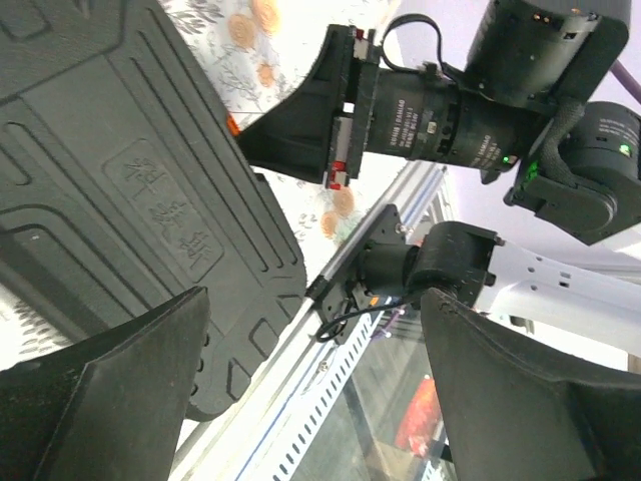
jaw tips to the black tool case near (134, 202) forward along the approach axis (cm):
5.9
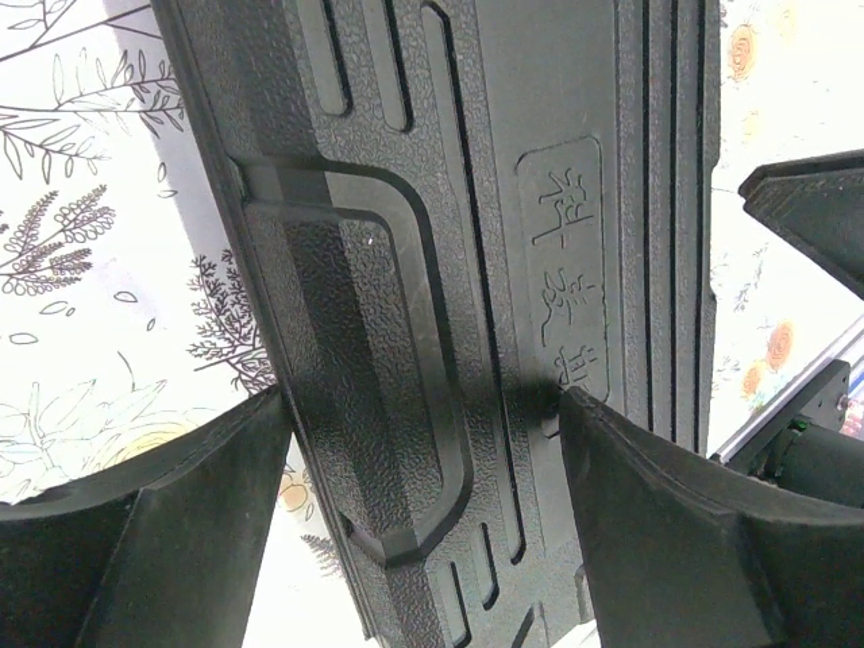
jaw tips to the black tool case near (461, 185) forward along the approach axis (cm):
1.2
